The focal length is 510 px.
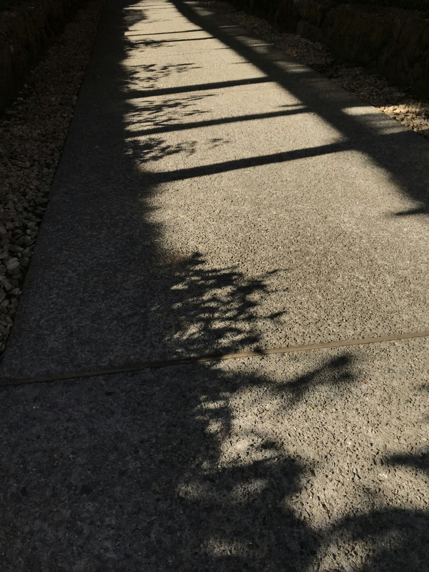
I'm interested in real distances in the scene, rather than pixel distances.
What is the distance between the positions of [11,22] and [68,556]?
7969mm

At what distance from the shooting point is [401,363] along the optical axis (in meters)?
2.52

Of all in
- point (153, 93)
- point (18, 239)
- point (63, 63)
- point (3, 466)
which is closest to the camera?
point (3, 466)

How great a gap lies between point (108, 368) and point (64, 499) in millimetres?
714

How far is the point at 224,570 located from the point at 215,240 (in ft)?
7.64

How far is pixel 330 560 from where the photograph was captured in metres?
1.73

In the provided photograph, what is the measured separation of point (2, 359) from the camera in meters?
2.62

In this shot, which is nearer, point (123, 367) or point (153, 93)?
point (123, 367)

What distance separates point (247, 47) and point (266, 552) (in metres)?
9.66

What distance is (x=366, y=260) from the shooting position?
11.0ft

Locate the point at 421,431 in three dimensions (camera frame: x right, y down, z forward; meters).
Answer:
(0.88, 0.62, 2.17)

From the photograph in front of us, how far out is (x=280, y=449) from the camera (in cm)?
211

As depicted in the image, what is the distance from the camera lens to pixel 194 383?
2.44 meters

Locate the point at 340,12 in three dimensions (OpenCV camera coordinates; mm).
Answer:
(2032, -4394, 8266)

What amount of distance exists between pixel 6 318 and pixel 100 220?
125 cm

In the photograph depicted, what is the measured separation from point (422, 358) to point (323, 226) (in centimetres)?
148

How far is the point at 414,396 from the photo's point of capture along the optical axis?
2.33 meters

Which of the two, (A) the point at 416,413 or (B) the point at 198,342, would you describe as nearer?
(A) the point at 416,413

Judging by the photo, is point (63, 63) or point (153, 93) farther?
point (63, 63)

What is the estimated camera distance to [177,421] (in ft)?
7.38

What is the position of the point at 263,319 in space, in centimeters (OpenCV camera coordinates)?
(27, 19, 287)

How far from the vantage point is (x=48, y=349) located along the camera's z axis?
2.67m

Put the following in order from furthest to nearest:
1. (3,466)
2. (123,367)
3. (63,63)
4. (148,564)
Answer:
(63,63)
(123,367)
(3,466)
(148,564)
